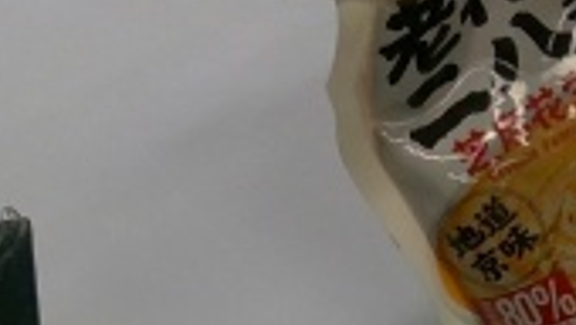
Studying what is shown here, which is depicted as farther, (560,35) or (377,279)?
(377,279)

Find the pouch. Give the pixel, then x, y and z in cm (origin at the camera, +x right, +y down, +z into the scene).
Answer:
(516, 150), at (5.0, -0.2, 16.7)

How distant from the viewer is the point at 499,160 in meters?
0.166

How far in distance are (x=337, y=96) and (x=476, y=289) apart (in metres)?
0.058

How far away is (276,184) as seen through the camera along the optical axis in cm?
27.6

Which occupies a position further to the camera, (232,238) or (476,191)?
(232,238)

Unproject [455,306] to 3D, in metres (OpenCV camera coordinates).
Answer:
(0.040, 0.035, 0.178)

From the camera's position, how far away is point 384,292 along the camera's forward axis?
0.238 metres

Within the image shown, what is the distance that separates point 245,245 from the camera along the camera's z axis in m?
0.256

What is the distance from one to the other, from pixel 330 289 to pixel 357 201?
40mm

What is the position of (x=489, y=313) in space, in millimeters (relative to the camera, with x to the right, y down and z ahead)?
(48, 37, 179)

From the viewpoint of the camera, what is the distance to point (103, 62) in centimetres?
33.7

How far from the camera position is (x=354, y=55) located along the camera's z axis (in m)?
0.156

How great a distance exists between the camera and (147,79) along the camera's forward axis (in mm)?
326

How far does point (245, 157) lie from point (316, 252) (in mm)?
55

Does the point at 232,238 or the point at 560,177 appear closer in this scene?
the point at 560,177

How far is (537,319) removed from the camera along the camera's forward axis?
0.583 feet

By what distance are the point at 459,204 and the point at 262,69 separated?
0.569 ft
